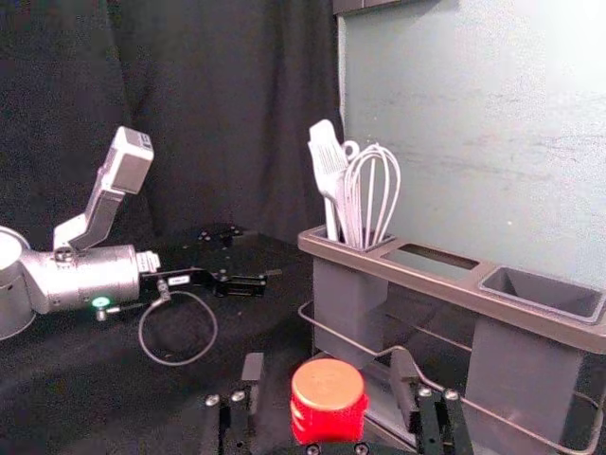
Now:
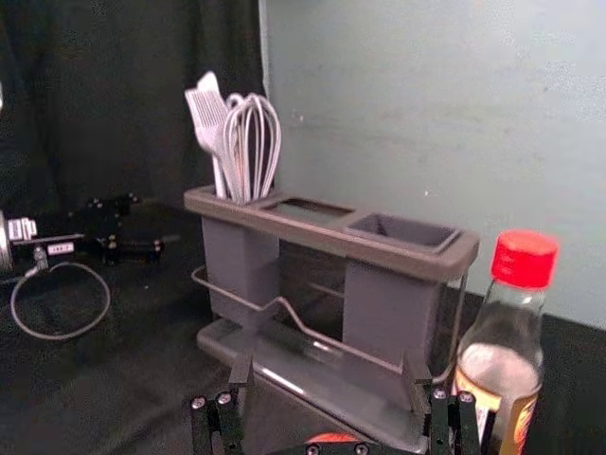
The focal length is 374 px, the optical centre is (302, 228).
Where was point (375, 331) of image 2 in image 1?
[506, 390]
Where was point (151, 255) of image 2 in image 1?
[256, 288]
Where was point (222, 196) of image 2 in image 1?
[335, 239]
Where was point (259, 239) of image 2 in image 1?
[372, 283]
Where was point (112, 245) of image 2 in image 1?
[223, 278]
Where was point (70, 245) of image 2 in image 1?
[186, 277]
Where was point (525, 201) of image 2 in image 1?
out of view
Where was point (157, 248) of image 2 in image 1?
[263, 283]
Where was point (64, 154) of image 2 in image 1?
[158, 180]
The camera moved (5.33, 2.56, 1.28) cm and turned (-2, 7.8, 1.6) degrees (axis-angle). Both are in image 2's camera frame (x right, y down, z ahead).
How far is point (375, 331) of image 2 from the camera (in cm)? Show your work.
Same point in image 1: (506, 390)
Lens distortion: small
Corrected for the turn = (506, 390) rotated by (2, -7.8, -1.6) degrees = (446, 361)
Shift in x = 446 - 375 = 71 px
Pixels from centre = 446 - 302 = 144 px
Depth = (focal length * move right - pixels from centre * move ahead) / shift = (374 * 5.33 - 144 * 1.28) / 71 = (1993.42 - 184.32) / 71 = 1809.1 / 71 = 25.5 cm
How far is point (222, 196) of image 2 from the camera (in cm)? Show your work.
Same point in image 1: (335, 239)
Lens distortion: small
Corrected for the turn = (335, 239) rotated by (2, -7.8, -1.6) degrees = (284, 226)
Shift in x = 284 - 222 = 62 px
Pixels from centre = 284 - 302 = -18 px
Depth = (focal length * move right - pixels from centre * move ahead) / shift = (374 * 5.33 - (-18) * 1.28) / 62 = (1993.42 - (-23.04)) / 62 = 2016.46 / 62 = 32.5 cm
